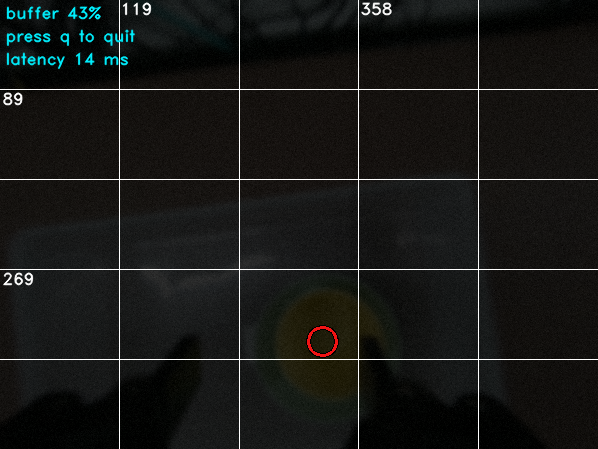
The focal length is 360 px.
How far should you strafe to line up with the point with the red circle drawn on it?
Right: 29 mm
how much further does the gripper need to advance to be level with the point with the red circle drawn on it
165 mm
